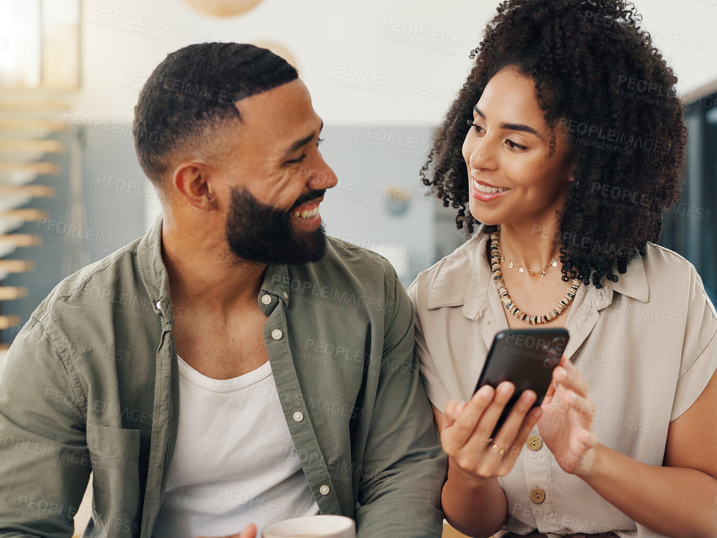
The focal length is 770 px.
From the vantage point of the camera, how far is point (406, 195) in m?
5.86

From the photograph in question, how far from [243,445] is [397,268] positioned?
4492 mm

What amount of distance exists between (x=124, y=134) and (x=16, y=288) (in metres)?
1.42

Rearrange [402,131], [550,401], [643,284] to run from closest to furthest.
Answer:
[550,401], [643,284], [402,131]

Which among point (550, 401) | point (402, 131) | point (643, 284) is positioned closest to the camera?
point (550, 401)

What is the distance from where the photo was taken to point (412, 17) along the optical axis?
5781mm

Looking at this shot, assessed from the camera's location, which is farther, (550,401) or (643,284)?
(643,284)

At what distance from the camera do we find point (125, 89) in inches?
240

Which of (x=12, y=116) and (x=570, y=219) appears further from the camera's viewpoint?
(x=12, y=116)

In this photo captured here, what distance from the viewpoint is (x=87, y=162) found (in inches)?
240

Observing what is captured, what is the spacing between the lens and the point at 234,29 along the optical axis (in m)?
5.87

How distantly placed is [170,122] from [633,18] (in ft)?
3.02

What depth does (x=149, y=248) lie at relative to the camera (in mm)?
1398

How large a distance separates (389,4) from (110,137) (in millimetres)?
2387

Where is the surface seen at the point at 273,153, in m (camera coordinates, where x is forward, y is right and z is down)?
(1.29, -0.14, -0.19)

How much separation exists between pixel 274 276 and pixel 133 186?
5.01m

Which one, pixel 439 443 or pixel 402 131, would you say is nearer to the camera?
pixel 439 443

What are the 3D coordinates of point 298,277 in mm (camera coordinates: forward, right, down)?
(1477, -114, 16)

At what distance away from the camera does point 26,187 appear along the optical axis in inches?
224

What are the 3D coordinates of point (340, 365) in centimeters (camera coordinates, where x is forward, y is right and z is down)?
(141, -3, 18)

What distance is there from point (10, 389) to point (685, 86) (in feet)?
13.6

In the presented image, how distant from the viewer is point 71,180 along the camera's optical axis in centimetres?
604

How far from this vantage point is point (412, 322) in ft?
4.98
